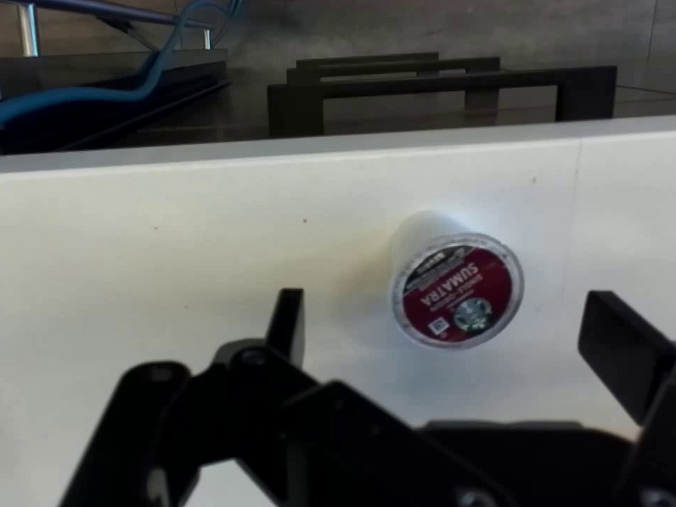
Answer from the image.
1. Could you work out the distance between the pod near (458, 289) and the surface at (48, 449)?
22.4 cm
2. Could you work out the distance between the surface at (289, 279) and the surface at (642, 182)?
16.0 cm
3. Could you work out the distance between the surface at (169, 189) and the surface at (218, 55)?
69.4 cm
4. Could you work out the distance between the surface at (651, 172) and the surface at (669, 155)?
0.9 cm
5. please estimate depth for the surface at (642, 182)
22.2 cm
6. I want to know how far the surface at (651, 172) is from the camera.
22.1 cm
